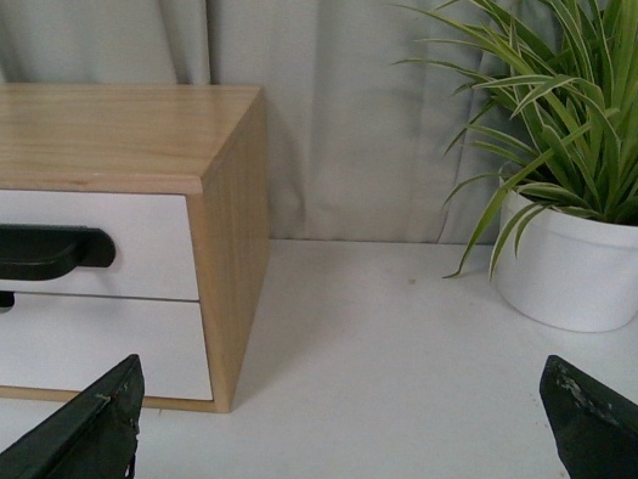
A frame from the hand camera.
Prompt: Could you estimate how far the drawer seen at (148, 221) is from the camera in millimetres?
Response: 298 mm

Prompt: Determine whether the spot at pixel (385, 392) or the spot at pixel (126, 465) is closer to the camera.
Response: the spot at pixel (126, 465)

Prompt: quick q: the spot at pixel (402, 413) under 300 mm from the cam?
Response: no

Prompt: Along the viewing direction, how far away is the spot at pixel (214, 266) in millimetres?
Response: 319 mm

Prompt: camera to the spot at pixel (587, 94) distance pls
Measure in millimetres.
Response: 376 mm

